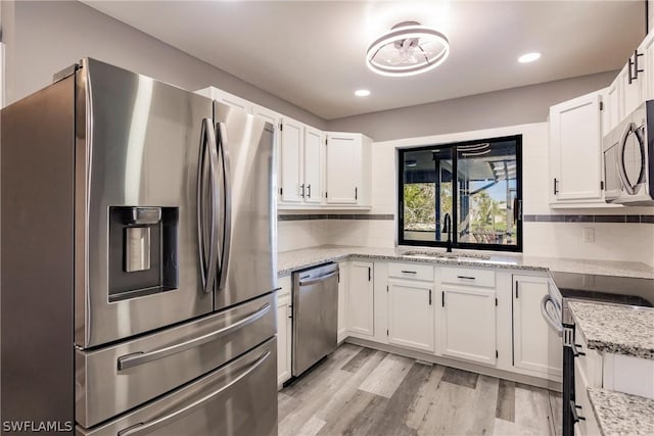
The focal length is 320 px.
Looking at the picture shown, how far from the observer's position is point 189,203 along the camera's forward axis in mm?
1353

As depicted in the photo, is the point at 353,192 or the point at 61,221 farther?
the point at 353,192

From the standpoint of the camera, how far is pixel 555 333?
177 cm

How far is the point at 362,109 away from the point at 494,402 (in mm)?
3147

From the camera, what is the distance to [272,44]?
7.81 ft

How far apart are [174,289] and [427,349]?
94.3 inches

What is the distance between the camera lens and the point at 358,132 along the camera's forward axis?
4.08m

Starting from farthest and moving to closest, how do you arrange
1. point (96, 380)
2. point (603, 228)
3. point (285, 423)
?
point (603, 228) > point (285, 423) > point (96, 380)

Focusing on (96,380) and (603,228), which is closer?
(96,380)

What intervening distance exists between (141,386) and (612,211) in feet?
11.2

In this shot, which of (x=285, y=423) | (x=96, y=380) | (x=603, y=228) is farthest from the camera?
(x=603, y=228)

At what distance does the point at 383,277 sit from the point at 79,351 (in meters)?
2.49

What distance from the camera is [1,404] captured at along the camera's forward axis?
1396mm

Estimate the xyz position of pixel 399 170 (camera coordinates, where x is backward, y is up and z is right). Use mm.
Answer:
(-3795, 561, 842)

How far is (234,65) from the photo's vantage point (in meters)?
2.72

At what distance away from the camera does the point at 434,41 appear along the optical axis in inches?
81.0

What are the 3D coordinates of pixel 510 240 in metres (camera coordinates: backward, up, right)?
(-3.22, -0.22, 1.82)

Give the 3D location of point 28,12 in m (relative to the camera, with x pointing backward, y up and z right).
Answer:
(-1.70, 1.08, -1.57)

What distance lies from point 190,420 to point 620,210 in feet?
10.9

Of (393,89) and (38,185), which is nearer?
(38,185)

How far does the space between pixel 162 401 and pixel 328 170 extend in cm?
267

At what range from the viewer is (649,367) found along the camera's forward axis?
94cm

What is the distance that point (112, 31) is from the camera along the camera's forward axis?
6.77 ft
